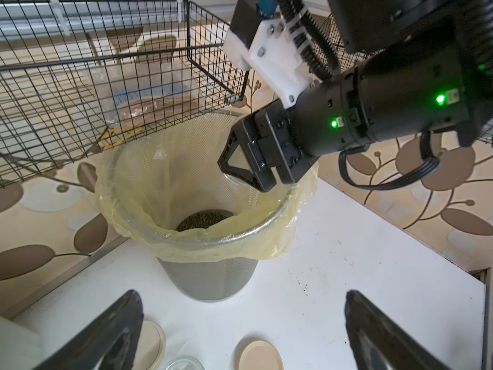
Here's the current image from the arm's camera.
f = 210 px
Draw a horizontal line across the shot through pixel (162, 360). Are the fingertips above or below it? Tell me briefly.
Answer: The fingertips appear above pixel (162, 360) in the shot.
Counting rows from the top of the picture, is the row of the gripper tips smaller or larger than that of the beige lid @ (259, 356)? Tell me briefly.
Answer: The row number is smaller for the gripper tips.
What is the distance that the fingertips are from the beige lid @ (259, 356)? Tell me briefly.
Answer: Distance from the fingertips to the beige lid @ (259, 356): 14.8 inches.
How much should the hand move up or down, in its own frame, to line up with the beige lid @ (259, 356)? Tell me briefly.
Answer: You'd move 13.6 inches down.
